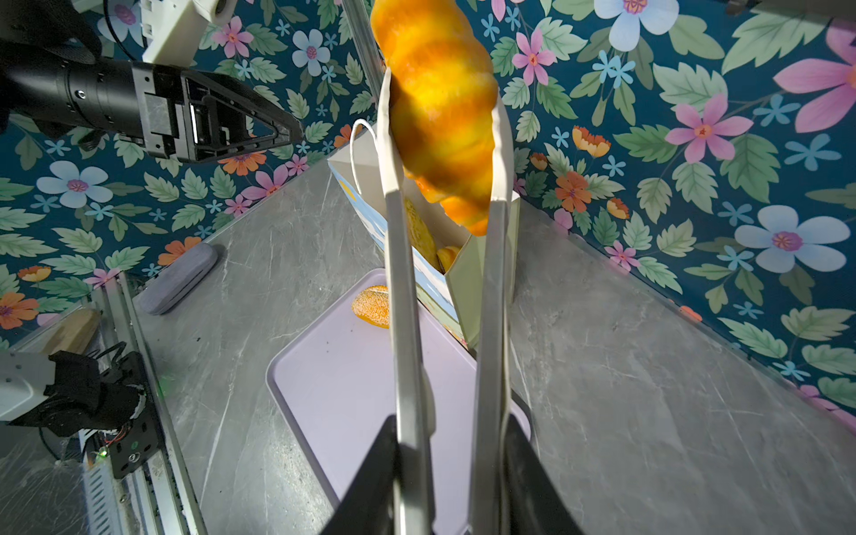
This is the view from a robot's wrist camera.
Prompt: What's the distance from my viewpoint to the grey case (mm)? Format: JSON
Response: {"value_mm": 612}

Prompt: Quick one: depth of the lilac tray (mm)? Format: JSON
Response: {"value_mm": 498}

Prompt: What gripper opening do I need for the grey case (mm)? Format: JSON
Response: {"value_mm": 63}

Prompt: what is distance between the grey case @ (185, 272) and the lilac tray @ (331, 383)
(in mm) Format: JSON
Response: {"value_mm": 399}

